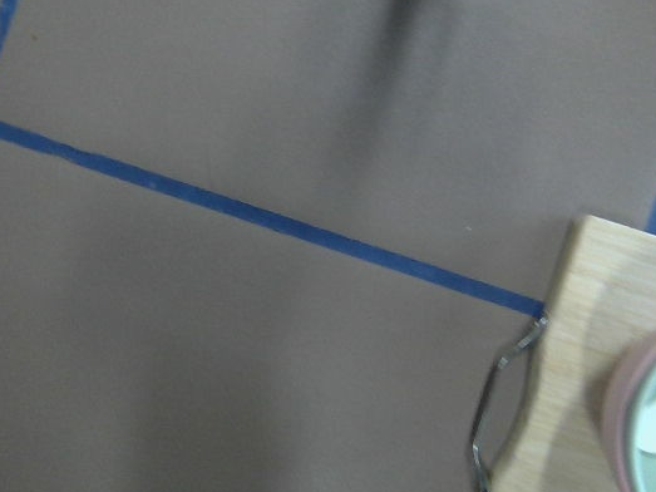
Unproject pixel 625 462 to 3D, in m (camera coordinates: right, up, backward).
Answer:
(0.136, -0.099, -0.262)

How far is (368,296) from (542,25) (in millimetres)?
189

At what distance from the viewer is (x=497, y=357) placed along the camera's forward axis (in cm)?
33.5

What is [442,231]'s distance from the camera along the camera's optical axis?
337 mm

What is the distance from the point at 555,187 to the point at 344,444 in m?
0.193

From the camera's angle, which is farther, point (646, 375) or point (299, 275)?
point (299, 275)

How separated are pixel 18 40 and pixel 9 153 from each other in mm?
66

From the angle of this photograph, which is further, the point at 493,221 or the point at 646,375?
the point at 493,221

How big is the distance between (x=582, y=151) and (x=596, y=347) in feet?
0.372

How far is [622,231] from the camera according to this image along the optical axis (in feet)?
1.065

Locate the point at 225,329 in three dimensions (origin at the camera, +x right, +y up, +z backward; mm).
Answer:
(-59, -48, -334)

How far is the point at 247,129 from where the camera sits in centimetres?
33.8

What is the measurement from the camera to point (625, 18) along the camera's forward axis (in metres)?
0.342

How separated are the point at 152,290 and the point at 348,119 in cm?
15.0

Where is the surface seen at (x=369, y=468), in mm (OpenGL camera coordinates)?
(24, -129, -332)

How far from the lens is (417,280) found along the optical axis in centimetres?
33.6

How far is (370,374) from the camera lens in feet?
1.096

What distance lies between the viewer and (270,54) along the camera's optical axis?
13.37 inches

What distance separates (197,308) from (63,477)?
0.404 feet

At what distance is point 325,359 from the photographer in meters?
0.334
